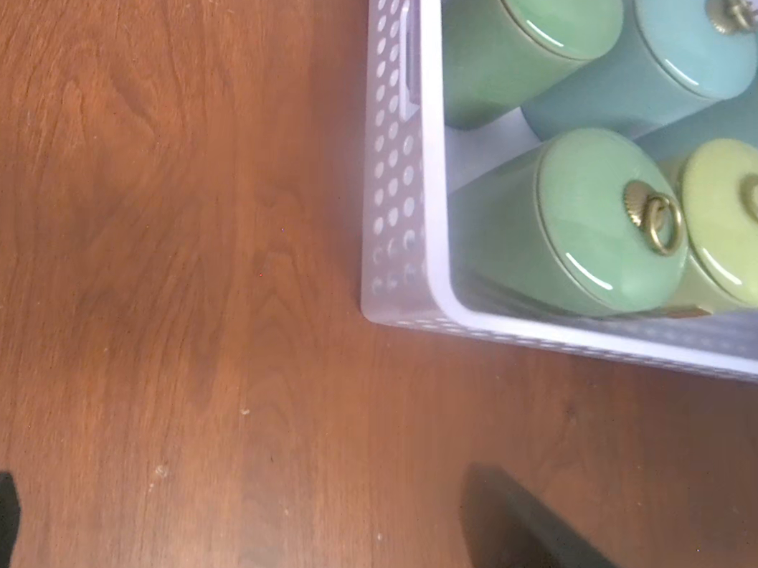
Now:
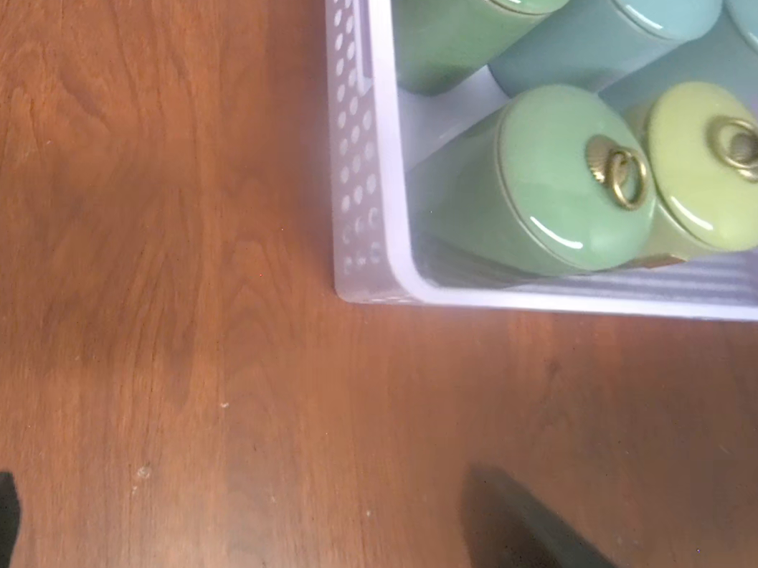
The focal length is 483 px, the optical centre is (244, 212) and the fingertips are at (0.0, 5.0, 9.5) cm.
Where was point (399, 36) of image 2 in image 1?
[445, 68]
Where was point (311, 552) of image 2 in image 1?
out of view
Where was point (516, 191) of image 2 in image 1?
[553, 227]
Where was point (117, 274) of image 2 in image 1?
[150, 271]
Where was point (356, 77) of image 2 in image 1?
[398, 103]
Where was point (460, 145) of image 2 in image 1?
[490, 180]
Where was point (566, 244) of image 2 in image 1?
[599, 283]
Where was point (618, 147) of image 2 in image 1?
[655, 193]
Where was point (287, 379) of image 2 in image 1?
[307, 393]
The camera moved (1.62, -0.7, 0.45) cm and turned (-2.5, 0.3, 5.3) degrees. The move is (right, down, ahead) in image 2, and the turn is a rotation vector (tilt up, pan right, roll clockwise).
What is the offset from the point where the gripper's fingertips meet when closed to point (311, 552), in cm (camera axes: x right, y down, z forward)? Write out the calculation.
Match in image 1: out of view, so can't triangulate
Depth by eye ≈ 22.5 cm
Right of the camera ≈ 3.2 cm
Down from the camera ≈ 14.8 cm
Offset = (right, down, depth) - fingertips = (3.2, 14.8, 22.5) - (0.0, 5.0, 9.5) = (3.2, 9.8, 13.0) cm
Is that point where the fingertips would close? no
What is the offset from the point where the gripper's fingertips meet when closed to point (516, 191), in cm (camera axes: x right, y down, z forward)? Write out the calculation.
Match in image 1: (553, 227)
Lens distortion: small
Without the rotation = (553, 227) rotated by (2.5, -0.3, -5.3) degrees = (549, 178)
Disparity in x = 549 - 516 = 33 px
Pixels from centre = 549 - 244 = 305 px
Depth = (focal length * move right - pixels from centre * move ahead) / disparity = (483 * 1.62 - 305 * 0.45) / 33 = (782.46 - 137.25) / 33 = 645.21 / 33 = 19.6 cm
Right of the camera = (x - centre x) * depth / focal length = (516 - 244) * 19.6 / 483 = 11.0 cm
Down from the camera = (y - centre y) * depth / focal length = (191 - 212) * 19.6 / 483 = -0.9 cm
Offset = (right, down, depth) - fingertips = (11.0, -0.9, 19.6) - (0.0, 5.0, 9.5) = (11.0, -5.9, 10.1) cm
Is that point where the fingertips would close? no
